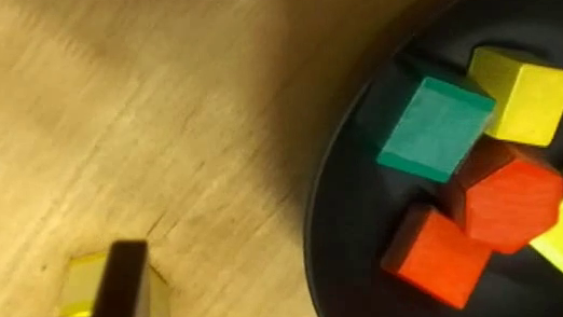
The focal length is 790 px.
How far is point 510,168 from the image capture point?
27.6cm

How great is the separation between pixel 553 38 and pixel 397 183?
0.244 ft

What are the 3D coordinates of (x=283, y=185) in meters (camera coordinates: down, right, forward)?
(0.011, 0.000, 0.306)

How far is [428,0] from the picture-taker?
258 mm

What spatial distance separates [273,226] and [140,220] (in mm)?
52

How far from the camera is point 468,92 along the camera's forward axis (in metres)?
0.266

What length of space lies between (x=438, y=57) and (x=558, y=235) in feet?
0.261

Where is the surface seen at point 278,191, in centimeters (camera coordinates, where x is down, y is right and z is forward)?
(1.3, -0.1, 30.7)

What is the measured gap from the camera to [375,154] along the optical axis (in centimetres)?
27.4

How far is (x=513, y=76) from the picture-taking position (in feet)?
0.889

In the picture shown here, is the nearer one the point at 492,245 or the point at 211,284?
the point at 492,245

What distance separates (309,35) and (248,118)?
3.7 centimetres

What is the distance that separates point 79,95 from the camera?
280mm

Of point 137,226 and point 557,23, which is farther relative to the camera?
point 137,226

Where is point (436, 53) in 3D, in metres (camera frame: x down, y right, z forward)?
(-0.037, 0.054, 0.285)

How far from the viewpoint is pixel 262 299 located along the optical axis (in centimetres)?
32.7

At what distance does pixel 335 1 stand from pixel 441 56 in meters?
0.042

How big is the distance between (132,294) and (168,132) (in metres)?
0.165

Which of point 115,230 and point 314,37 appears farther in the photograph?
point 115,230

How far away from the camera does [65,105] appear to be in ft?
0.921

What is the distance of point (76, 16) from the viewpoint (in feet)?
0.882
